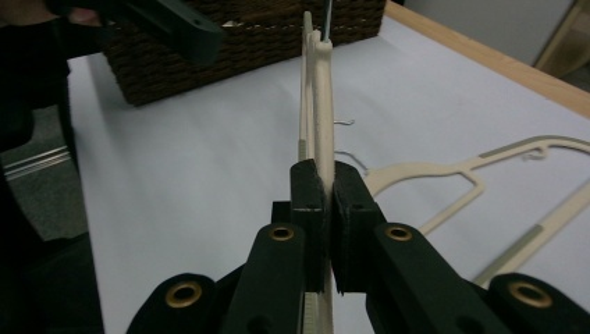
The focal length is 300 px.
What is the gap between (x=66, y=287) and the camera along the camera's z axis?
347mm

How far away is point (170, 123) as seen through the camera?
1.113ft

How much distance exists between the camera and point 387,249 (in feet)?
0.213

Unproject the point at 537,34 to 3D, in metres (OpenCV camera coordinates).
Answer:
(0.953, -0.519, 1.176)

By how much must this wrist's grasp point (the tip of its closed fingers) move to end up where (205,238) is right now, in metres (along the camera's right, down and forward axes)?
(-0.080, 0.051, 0.130)

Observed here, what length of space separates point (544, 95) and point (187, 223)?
46.4cm

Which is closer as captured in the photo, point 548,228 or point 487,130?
point 548,228

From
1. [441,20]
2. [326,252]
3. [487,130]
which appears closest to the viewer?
[326,252]

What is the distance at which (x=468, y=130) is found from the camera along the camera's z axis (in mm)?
324

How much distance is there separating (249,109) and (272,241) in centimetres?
30.2

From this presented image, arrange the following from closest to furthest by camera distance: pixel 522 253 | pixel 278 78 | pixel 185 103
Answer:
pixel 522 253 → pixel 185 103 → pixel 278 78

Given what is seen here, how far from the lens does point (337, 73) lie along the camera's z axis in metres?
0.402

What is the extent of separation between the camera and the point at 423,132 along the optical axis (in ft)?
1.055

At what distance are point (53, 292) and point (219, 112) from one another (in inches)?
11.04

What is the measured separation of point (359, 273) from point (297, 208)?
2.4 cm

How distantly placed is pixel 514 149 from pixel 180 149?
1.107 ft

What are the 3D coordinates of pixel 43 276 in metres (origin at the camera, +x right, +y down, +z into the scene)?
(-0.295, 0.129, 0.354)

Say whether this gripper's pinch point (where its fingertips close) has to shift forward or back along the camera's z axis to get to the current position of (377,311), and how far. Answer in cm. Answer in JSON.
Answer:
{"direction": "back", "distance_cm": 4.2}

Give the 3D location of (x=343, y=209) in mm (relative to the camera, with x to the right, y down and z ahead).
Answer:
(13, 11, 79)

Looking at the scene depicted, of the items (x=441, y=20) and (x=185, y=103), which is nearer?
(x=185, y=103)

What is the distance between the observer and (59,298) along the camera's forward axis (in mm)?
340

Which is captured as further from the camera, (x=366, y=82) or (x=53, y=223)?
(x=53, y=223)

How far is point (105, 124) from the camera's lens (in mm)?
338

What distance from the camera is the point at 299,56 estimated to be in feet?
1.413

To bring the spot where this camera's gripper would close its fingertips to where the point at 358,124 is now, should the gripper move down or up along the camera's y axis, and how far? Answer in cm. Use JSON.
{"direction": "up", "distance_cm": 5.3}

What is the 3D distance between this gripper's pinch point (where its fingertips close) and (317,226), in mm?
36

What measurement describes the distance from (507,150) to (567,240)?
96 millimetres
